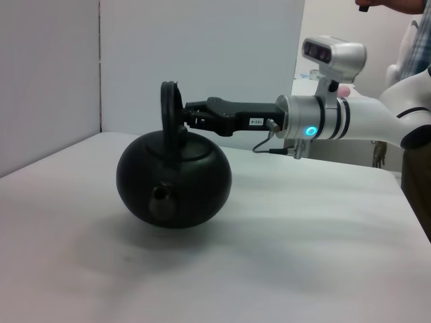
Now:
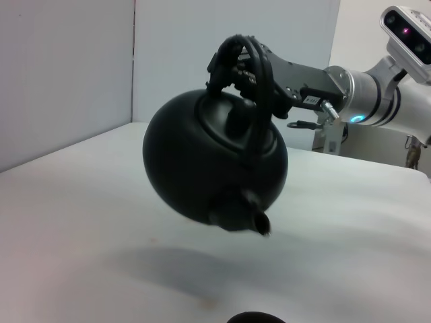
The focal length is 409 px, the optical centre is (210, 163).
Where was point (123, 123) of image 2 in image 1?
[92, 134]
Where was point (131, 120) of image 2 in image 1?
[101, 130]
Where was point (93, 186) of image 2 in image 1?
[63, 203]
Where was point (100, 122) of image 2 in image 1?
[68, 134]
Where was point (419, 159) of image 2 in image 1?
[386, 153]
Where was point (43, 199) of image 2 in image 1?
[11, 220]
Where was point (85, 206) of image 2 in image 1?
[55, 224]
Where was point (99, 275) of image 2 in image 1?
[72, 297]
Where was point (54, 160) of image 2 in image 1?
[21, 177]
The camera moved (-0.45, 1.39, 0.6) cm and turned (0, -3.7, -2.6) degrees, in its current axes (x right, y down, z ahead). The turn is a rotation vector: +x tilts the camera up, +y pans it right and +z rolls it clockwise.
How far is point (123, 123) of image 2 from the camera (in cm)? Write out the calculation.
Same point in image 1: (92, 134)
Lens distortion: small
Corrected for the turn = (92, 134) rotated by (0, 3.7, 2.6) degrees = (122, 130)
Disparity in y = 130 - 123 = 7 px, too small to triangulate
Depth ≈ 88.9 cm
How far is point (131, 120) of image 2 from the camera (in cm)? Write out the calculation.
Same point in image 1: (101, 130)
Lens distortion: small
Corrected for the turn = (101, 130) rotated by (0, 3.7, 2.6) degrees = (130, 126)
Disparity in y = 126 - 120 = 6 px, too small to triangulate
Depth ≈ 92.4 cm
